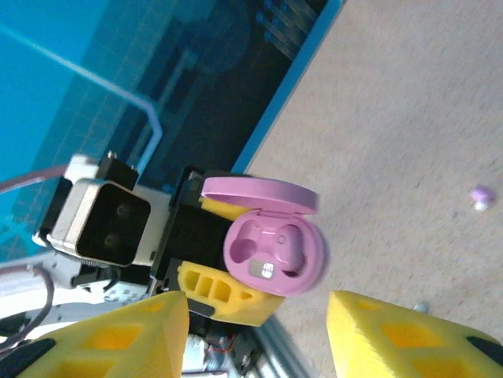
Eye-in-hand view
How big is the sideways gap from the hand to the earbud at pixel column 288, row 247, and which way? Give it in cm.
right by 1.6 cm

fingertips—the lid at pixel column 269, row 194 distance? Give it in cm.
approx. 4.7 cm

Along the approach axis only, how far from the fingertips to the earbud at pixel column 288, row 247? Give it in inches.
approx. 2.0 in

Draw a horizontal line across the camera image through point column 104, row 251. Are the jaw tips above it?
no

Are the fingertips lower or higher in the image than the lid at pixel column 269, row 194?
lower

